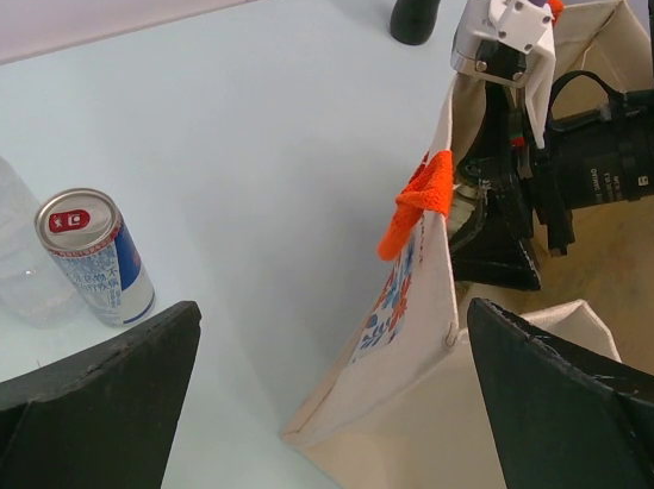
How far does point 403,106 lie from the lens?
602 millimetres

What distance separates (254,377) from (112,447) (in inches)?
12.45

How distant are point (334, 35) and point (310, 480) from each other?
57.1 cm

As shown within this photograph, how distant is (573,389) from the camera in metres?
0.081

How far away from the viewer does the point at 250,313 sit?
0.430 metres

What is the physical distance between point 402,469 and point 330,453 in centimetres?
5.8

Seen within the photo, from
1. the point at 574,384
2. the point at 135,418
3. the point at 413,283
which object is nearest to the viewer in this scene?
the point at 574,384

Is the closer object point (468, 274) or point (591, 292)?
point (468, 274)

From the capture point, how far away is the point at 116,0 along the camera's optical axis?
60.0cm

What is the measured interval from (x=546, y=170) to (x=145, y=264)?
0.354m

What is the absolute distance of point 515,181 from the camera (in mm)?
253

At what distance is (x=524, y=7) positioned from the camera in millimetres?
226

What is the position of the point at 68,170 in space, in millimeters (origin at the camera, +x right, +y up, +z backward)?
(-270, 77, -491)

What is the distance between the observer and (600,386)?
0.250 feet

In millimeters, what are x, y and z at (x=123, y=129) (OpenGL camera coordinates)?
(-229, 130, -529)

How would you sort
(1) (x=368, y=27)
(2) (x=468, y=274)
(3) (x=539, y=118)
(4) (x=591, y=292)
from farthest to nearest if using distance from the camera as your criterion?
1. (1) (x=368, y=27)
2. (4) (x=591, y=292)
3. (2) (x=468, y=274)
4. (3) (x=539, y=118)

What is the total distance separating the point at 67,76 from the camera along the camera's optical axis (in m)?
0.561

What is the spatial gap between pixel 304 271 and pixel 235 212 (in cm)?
9.9

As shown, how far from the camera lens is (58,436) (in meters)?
0.076

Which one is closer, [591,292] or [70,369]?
[70,369]

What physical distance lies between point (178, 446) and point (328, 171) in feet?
1.038

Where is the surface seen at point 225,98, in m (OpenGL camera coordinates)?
(-0.123, 0.179, -0.573)

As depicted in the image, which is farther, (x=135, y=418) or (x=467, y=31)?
(x=467, y=31)
